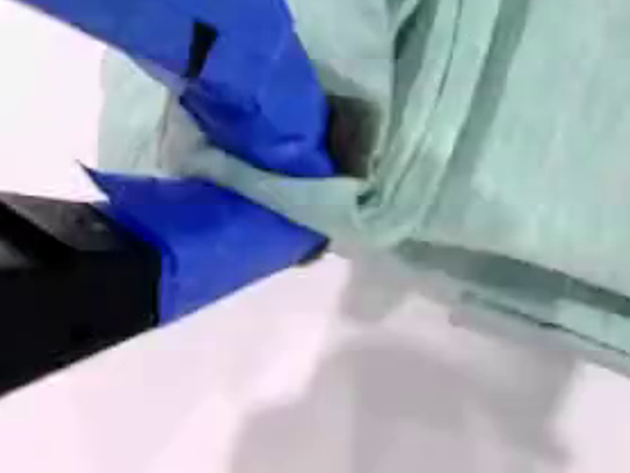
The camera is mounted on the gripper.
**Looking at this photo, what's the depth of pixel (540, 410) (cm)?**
Depth: 13.1 centimeters.

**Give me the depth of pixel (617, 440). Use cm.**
Pixel (617, 440) sits about 12.5 centimeters away.

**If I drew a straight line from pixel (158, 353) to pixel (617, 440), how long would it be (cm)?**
Somewhere around 8.6 centimeters.

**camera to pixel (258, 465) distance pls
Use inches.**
It's 6.5 inches away.

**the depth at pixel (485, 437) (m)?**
Approximately 0.137 meters.

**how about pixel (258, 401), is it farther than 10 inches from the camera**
No

